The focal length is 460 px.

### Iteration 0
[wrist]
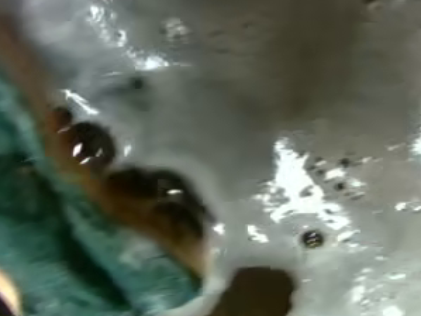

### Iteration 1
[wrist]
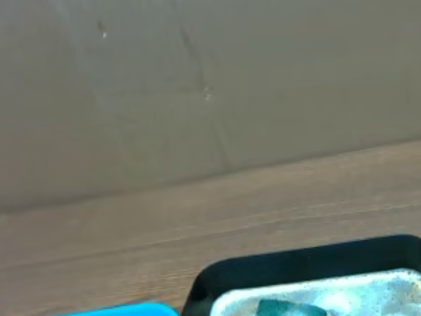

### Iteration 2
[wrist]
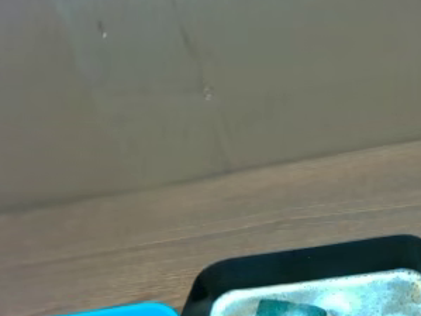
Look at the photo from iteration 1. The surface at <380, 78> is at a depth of 0.549 metres.
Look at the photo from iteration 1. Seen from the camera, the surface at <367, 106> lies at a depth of 0.568 metres.
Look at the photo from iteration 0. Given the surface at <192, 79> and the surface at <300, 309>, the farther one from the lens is the surface at <300, 309>.
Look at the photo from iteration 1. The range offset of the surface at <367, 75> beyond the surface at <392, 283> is 0.222 metres.
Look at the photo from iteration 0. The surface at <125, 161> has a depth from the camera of 0.125 metres.
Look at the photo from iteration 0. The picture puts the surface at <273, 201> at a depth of 0.125 metres.
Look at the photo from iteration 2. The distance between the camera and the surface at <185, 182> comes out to 0.680 metres.
